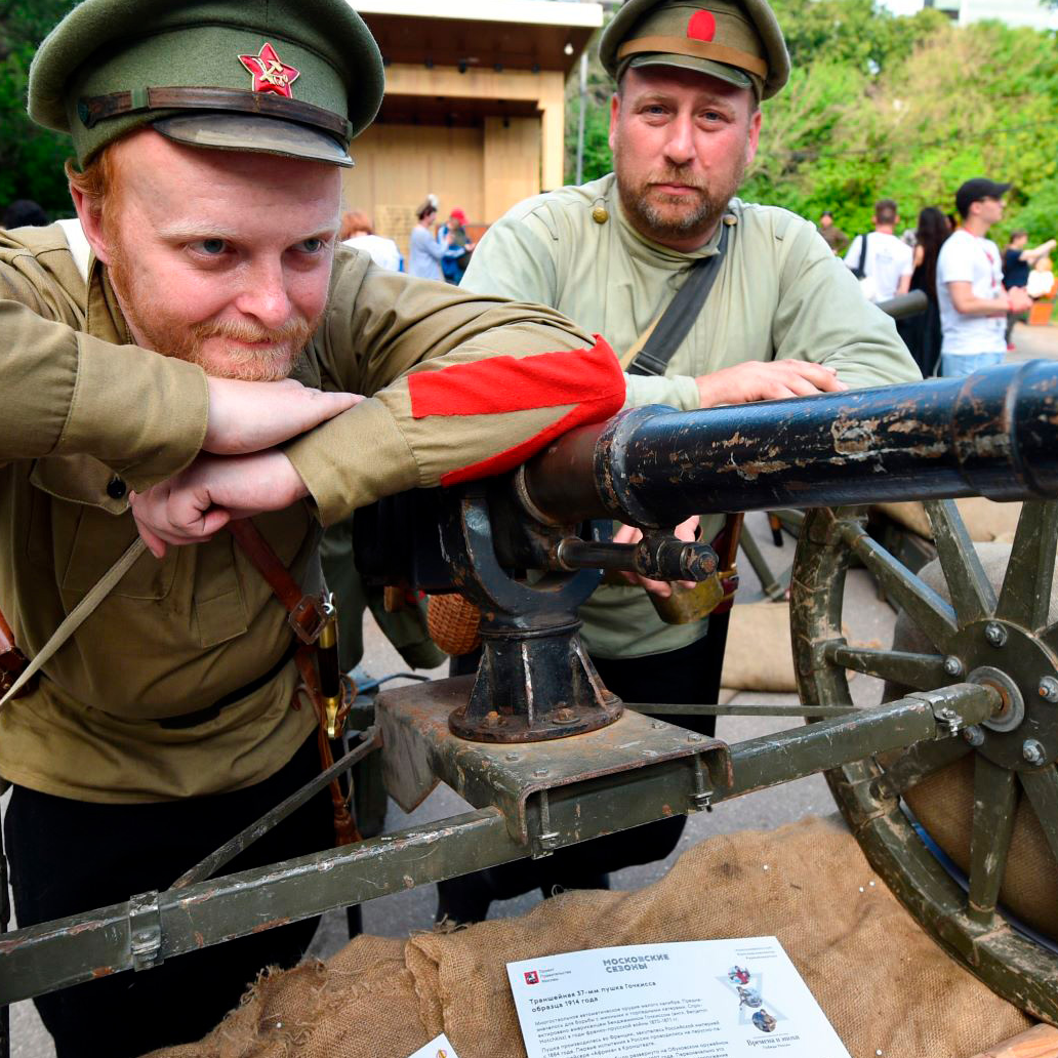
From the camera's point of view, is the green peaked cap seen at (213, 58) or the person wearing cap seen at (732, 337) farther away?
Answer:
The person wearing cap, it's more distant.
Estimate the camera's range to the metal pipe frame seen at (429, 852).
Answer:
Estimated at 97.5 centimeters.
